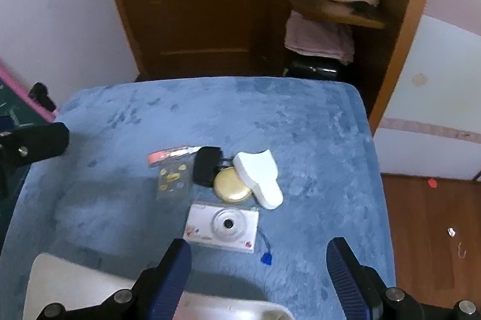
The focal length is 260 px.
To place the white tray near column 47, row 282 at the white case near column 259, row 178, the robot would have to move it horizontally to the right in the image.
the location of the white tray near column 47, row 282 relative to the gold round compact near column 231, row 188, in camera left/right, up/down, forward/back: 23cm to the left, 12cm down and 11cm back
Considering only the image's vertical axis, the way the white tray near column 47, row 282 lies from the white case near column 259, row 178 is down.
